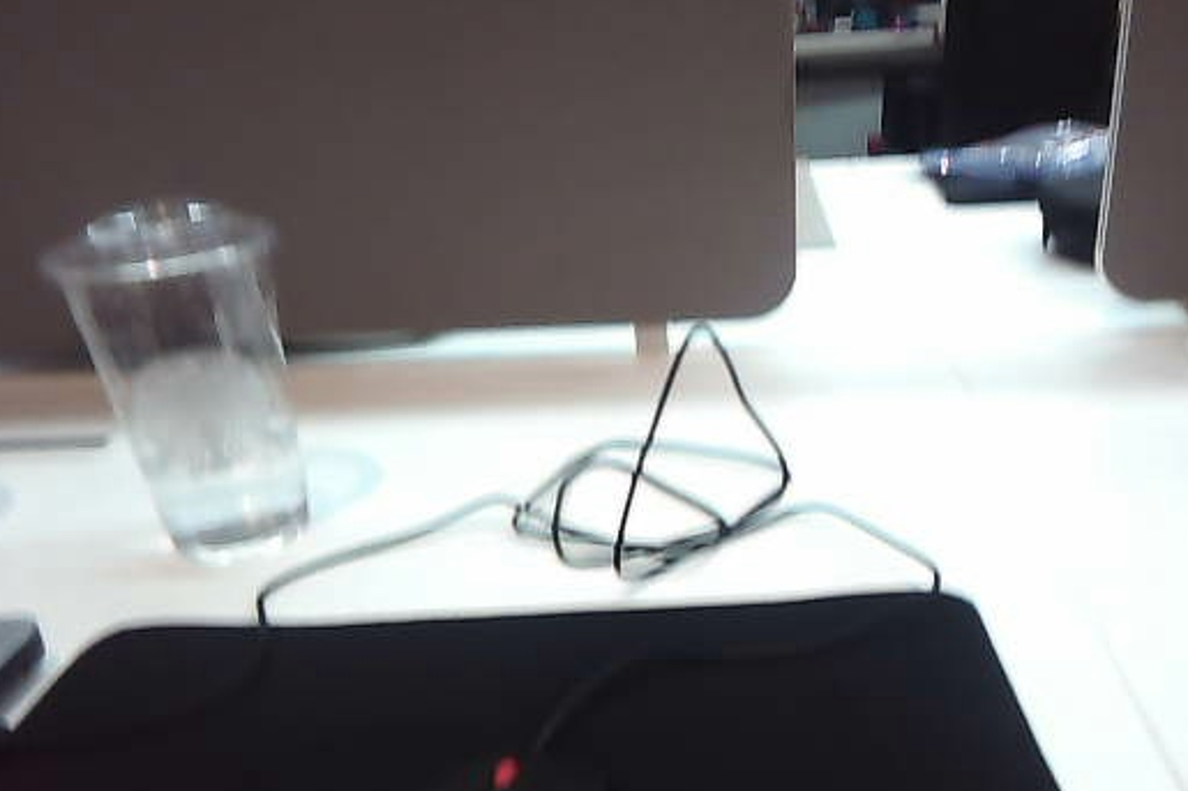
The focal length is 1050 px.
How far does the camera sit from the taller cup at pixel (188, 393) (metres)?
0.453 m
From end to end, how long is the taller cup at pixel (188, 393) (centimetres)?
16.6 cm
